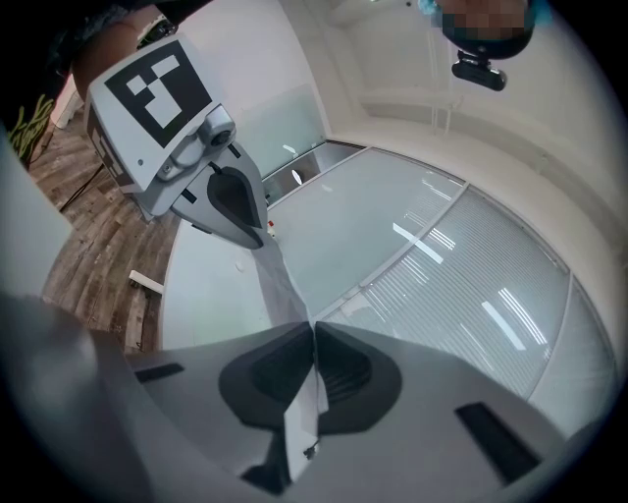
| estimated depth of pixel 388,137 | 1.29 m. |
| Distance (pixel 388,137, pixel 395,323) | 1.79 m. |
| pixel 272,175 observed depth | 1.92 m. |
